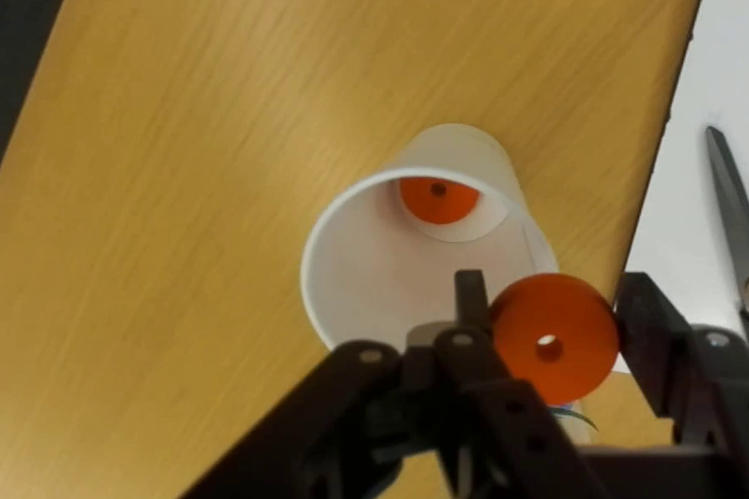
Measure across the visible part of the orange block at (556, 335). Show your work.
Real size ≈ 3.6 cm
Endpoints: (508, 286), (602, 381)
Apparent size = √((602 − 508)² + (381 − 286)²) = 134 px
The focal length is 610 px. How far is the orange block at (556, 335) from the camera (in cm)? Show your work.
Distance from the camera = focal length × real size ÷ apparent size = 610 × 3.6 ÷ 134 = 16.4 cm
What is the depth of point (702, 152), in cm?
27.8
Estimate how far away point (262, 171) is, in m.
0.31
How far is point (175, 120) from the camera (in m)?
0.30
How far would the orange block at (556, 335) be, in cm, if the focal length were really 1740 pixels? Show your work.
Distance from the camera = focal length × real size ÷ apparent size = 1740 × 3.6 ÷ 134 = 46.7 cm
